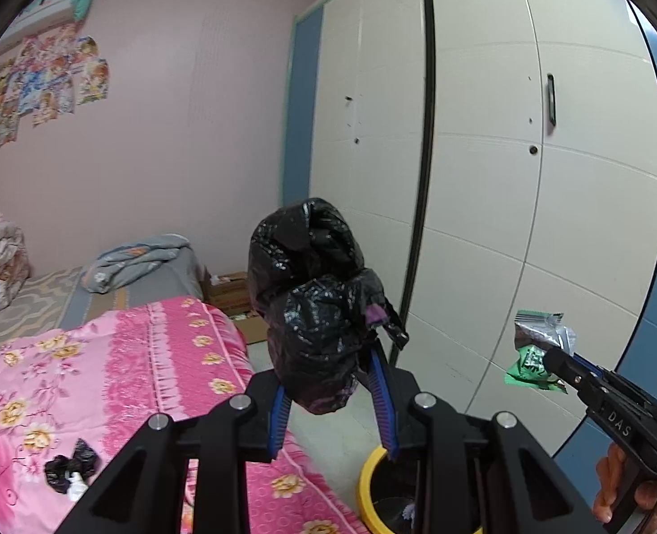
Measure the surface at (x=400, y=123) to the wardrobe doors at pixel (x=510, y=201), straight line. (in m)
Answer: 0.483
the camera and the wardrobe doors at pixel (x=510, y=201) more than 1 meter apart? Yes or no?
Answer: No
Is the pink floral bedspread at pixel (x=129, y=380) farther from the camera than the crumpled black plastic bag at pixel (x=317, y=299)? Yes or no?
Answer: Yes
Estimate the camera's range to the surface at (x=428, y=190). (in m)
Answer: 0.828
